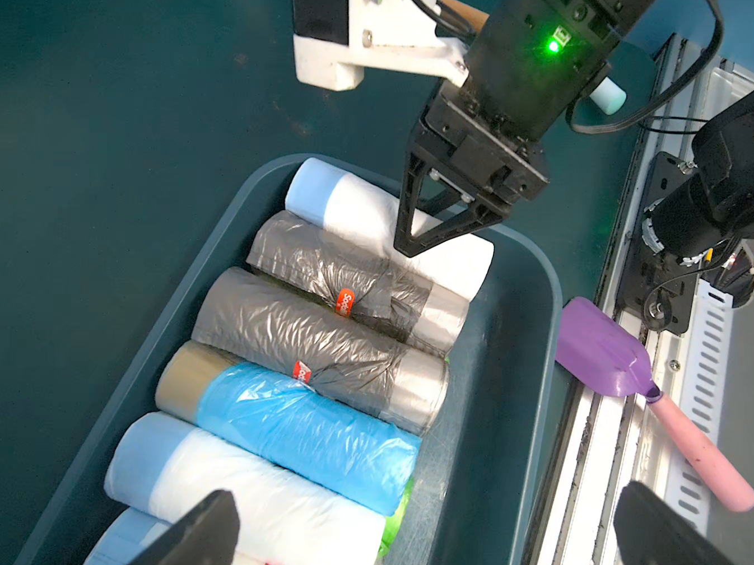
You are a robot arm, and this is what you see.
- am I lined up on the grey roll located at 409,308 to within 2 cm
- no
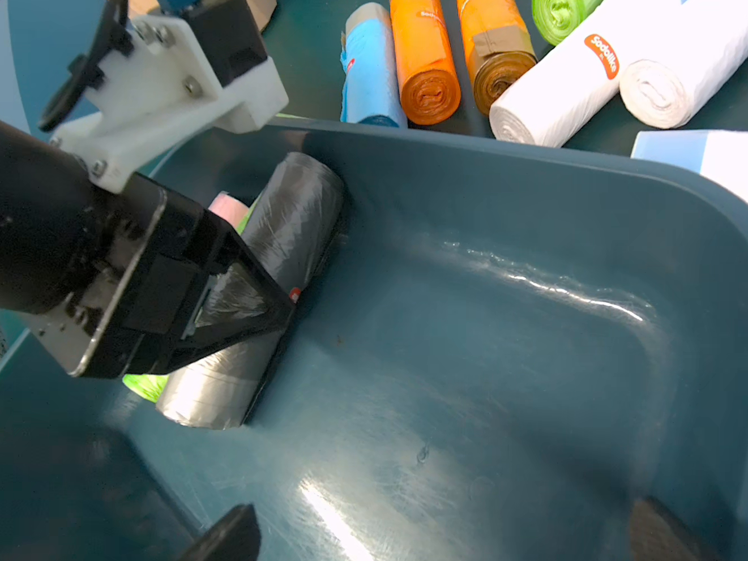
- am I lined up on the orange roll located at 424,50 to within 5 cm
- no
